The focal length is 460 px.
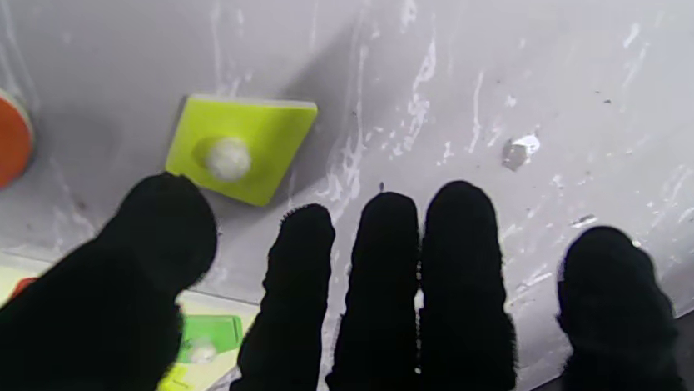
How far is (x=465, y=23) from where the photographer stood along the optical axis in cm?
14.2

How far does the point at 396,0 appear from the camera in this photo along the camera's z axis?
130mm

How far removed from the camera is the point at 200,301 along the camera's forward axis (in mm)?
199

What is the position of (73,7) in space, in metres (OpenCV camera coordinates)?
(-0.066, -0.045, 0.107)

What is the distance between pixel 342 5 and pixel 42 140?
0.10m

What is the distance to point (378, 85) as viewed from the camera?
0.487 feet

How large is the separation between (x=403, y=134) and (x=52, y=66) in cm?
11.0

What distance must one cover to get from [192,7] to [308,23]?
31mm

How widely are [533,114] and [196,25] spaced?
0.414 feet

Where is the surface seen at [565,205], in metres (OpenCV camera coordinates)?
(0.108, 0.005, 0.232)

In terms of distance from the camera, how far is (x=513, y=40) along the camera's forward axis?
0.15 meters

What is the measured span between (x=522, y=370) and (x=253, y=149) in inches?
14.89

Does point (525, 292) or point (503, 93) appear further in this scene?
point (525, 292)

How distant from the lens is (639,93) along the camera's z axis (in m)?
0.19

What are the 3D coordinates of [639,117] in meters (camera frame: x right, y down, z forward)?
(0.121, -0.032, 0.198)

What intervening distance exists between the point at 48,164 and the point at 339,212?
0.10 meters

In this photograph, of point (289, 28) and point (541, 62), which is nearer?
point (289, 28)

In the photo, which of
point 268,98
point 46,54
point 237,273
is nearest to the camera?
point 46,54

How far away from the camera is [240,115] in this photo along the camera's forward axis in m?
0.14

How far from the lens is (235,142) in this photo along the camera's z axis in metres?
0.15

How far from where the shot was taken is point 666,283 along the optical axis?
352 millimetres

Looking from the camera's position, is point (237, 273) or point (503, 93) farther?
point (237, 273)

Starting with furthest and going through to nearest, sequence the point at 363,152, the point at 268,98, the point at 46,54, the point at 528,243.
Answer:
the point at 528,243
the point at 363,152
the point at 268,98
the point at 46,54
